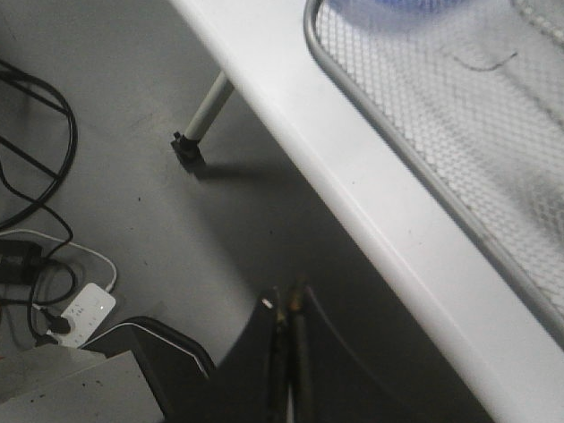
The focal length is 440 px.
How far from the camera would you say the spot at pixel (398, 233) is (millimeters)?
Somewhere near 228mm.

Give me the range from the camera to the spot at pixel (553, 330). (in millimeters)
It's about 211mm away.

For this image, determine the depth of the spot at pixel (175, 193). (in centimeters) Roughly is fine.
Looks like 97cm.

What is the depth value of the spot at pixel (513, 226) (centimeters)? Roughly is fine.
The depth is 23cm.

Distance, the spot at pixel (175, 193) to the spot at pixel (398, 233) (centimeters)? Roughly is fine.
Straight line: 80cm.

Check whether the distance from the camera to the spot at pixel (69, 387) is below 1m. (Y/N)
Y

